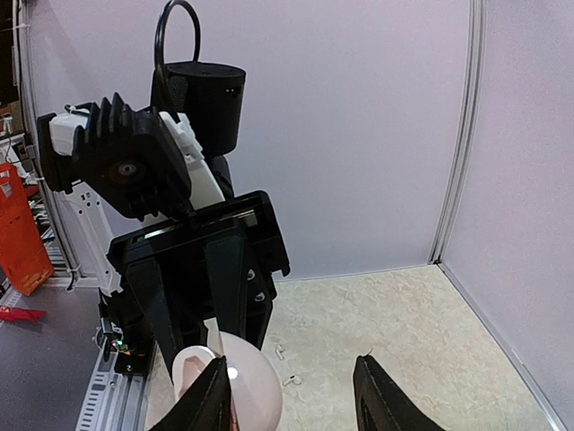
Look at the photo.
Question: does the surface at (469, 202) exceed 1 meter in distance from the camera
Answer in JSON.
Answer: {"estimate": false}

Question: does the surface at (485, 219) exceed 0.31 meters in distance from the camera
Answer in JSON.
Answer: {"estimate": true}

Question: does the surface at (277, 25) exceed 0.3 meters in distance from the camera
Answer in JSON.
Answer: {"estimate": true}

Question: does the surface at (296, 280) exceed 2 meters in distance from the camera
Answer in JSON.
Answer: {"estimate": false}

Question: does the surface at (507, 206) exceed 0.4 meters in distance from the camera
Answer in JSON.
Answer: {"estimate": true}

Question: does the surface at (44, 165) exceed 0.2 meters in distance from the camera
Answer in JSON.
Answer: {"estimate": true}

